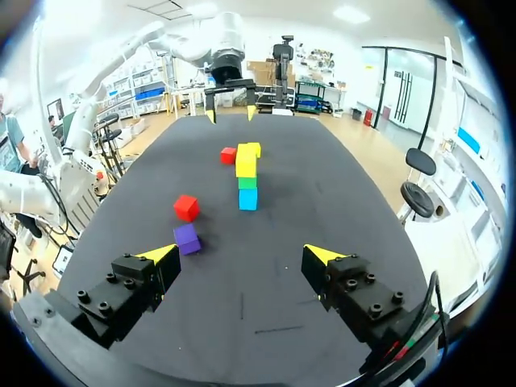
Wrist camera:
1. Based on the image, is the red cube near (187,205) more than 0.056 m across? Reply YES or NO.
NO
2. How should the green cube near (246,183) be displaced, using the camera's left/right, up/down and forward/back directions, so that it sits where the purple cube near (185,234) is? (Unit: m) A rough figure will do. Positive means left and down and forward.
0.08, 0.07, -0.06
